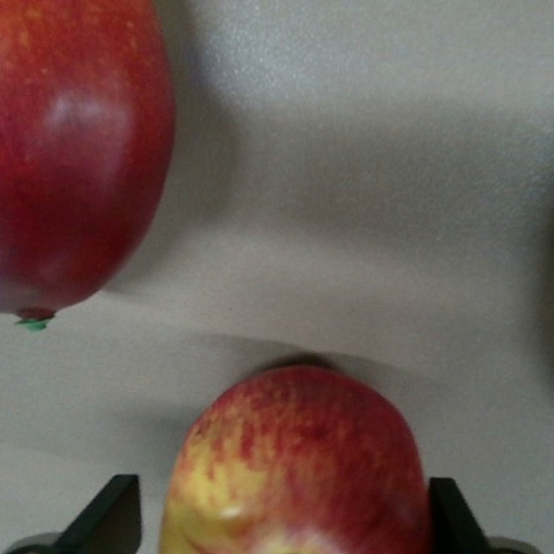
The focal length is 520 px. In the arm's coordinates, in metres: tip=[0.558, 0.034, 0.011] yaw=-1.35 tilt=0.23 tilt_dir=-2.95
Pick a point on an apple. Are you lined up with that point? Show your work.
Apple: pixel (299, 494)
Going straight down, the gripper lands at: (287, 472)
Offset right in the image ~ 0.008 m
Offset up in the image ~ 0.036 m, after correcting for the viewing angle (in raw pixels, the point is below the landing spot)
Image right, in the arm's axes = (cos(yaw), sin(yaw)) = (cos(-1.35), sin(-1.35)) = (0.219, -0.976)
Image up, in the arm's axes = (-sin(yaw), cos(yaw)) = (0.976, 0.219)
Move = offset right * image right + offset up * image up = 0.008 * (0.219, -0.976) + 0.036 * (0.976, 0.219) = (0.037, 0.000) m
Goal = tip + move = (0.558, 0.034) + (0.037, 0.000) = (0.595, 0.034) m
Length of the move = sqrt(0.037**2 + 0.000**2) = 0.037 m
Lined up (within 0.02 m)? 0.037 >= 0.02, so no
